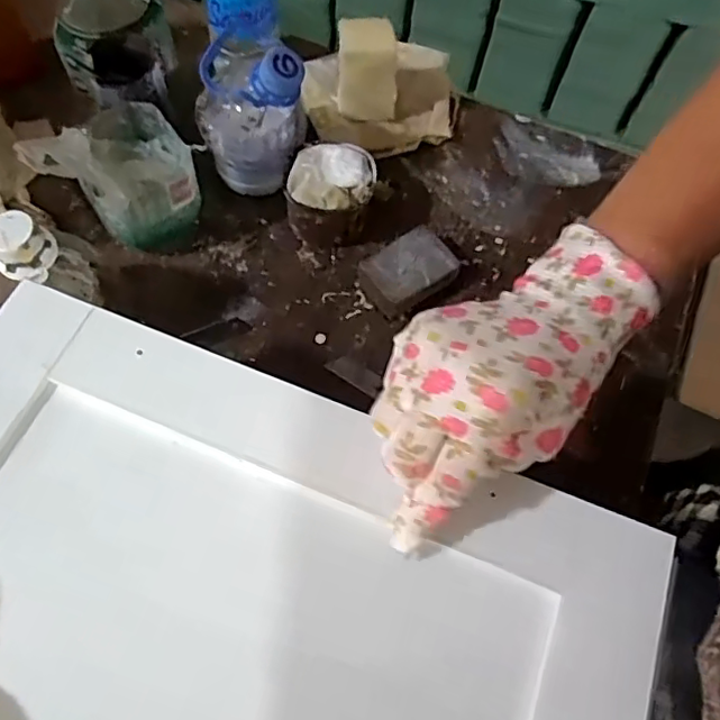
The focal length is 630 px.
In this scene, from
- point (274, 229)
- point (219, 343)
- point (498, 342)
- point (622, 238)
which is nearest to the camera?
point (498, 342)

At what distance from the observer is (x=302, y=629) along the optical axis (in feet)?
0.908

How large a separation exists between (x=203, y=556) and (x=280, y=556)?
1.37 inches

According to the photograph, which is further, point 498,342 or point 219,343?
point 219,343

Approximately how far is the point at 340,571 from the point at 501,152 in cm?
44.0

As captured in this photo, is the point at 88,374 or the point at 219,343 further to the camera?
the point at 219,343

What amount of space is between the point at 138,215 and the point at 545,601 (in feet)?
1.215

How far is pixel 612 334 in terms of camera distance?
0.908 feet

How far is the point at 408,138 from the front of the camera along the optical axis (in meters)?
0.568

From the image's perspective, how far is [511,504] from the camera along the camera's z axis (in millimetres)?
299

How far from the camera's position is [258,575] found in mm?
283

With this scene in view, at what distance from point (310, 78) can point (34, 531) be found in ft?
1.508

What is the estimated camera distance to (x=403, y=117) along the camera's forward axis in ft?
1.905

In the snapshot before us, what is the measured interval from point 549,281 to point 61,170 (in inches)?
13.36

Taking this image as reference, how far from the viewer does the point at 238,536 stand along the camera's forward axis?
0.289 meters

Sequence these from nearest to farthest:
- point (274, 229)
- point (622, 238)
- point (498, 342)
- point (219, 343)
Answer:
1. point (498, 342)
2. point (622, 238)
3. point (219, 343)
4. point (274, 229)

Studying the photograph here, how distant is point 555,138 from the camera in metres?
0.586

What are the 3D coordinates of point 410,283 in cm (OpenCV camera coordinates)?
(3.8, -5.9, 48.6)

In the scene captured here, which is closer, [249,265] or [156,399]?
[156,399]

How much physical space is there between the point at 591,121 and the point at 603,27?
199 millimetres

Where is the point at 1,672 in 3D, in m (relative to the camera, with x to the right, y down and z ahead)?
(-0.149, 0.130, 0.255)

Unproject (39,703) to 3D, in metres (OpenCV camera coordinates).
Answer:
(-0.132, 0.141, 0.253)

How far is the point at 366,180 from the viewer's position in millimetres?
485
